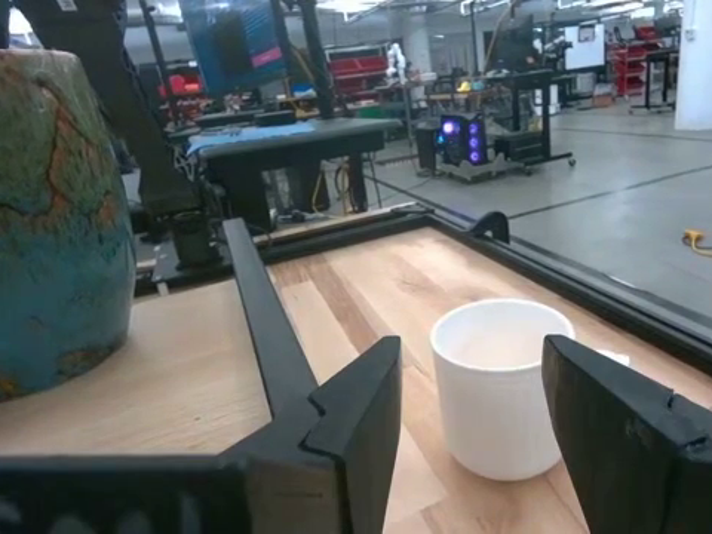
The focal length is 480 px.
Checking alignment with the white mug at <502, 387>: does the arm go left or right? right
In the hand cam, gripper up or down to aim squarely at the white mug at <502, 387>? down
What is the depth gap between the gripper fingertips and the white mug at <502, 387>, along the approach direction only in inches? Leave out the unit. 5.2
